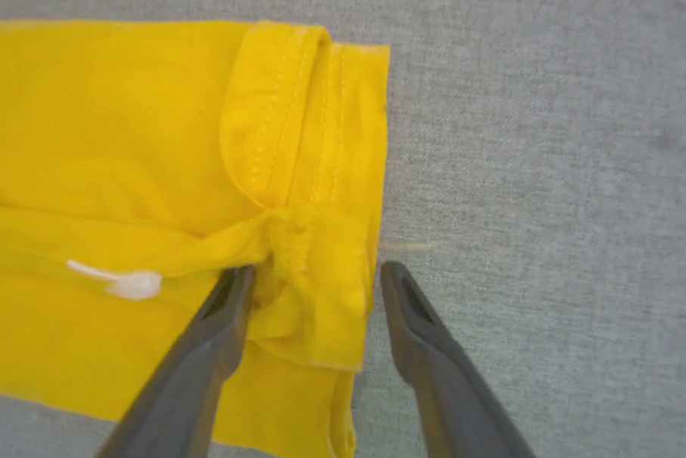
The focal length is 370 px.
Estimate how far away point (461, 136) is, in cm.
10.8
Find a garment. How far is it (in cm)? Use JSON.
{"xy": [163, 148], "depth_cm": 11.0}
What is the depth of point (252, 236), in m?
0.097
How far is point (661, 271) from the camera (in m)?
0.100
